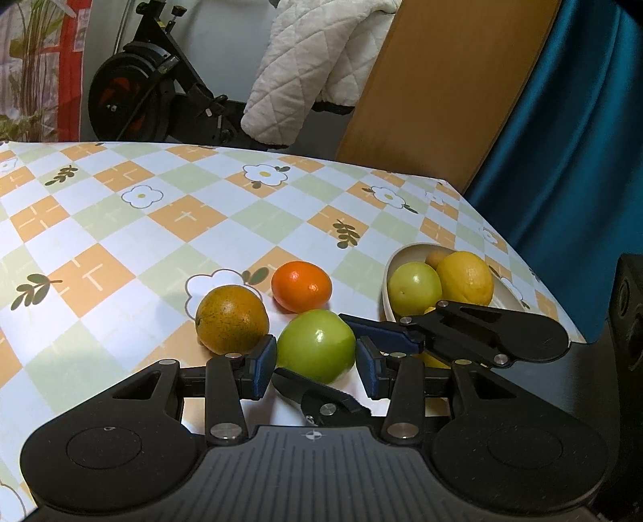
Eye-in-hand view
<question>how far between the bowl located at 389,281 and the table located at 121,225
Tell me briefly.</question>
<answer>Close to 23.2 cm.</answer>
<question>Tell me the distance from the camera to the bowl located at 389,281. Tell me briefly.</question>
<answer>I'd estimate 23.3 cm.</answer>
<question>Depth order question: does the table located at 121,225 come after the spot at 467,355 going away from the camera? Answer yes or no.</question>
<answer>yes</answer>
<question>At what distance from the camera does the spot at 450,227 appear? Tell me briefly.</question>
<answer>42.4 cm.</answer>
